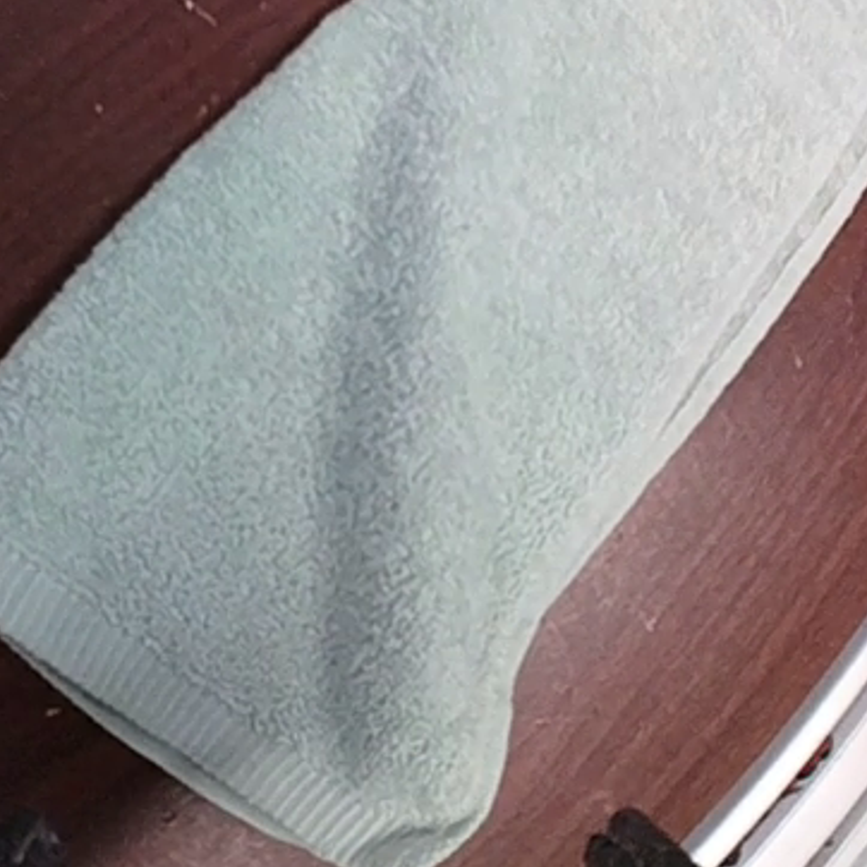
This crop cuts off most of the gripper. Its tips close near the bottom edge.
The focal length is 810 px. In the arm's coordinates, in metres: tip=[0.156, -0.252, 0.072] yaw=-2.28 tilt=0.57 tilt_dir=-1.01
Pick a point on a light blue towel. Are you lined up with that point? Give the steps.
Light blue towel: pixel (279, 489)
Spot straight below the gripper: (267, 741)
Error right in the image ≈ 0.002 m
Error up in the image ≈ 0.050 m
Image right, in the arm's axes = (cos(yaw), sin(yaw)) = (cos(-2.28), sin(-2.28)) = (-0.651, -0.759)
Image up, in the arm's axes = (-sin(yaw), cos(yaw)) = (0.759, -0.651)
Move = error right * image right + error up * image up = 0.002 * (-0.651, -0.759) + 0.050 * (0.759, -0.651) = (0.037, -0.034) m
Goal = tip + move = (0.156, -0.252) + (0.037, -0.034) = (0.193, -0.286) m
Distance to move = sqrt(0.037^2 + (-0.034)^2) = 0.050 m
Lined up (within 0.02 m)? 0.050 >= 0.02, so no
